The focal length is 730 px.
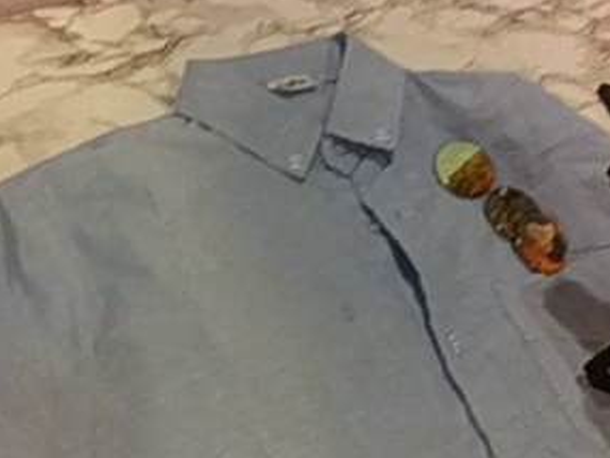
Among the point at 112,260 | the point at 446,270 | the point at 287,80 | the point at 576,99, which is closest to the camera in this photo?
the point at 112,260

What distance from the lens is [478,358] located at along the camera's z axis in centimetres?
41.4

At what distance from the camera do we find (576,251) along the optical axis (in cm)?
48.1

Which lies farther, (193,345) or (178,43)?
(178,43)

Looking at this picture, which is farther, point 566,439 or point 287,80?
point 287,80

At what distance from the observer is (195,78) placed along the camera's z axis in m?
0.485

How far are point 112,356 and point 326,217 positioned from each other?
160mm

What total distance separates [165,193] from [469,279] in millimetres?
194

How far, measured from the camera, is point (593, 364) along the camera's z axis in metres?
0.390

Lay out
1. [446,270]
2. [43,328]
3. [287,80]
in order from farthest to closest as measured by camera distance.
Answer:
[287,80] → [446,270] → [43,328]

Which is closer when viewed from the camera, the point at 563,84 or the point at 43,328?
the point at 43,328

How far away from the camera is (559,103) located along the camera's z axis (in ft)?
1.646

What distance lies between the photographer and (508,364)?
0.417 m

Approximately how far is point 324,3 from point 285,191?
214 mm

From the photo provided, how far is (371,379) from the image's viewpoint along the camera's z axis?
15.49 inches

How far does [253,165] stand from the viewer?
0.461 metres

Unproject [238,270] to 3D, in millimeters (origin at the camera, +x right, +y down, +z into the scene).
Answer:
(-38, 24, 412)

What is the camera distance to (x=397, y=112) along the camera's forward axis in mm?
487

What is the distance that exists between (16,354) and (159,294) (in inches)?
3.33

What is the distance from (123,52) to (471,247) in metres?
0.282

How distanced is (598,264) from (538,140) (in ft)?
0.311

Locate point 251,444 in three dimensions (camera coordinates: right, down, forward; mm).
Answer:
(-26, 109, 357)

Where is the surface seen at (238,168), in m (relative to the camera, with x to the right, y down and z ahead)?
(-0.041, -0.038, 0.456)
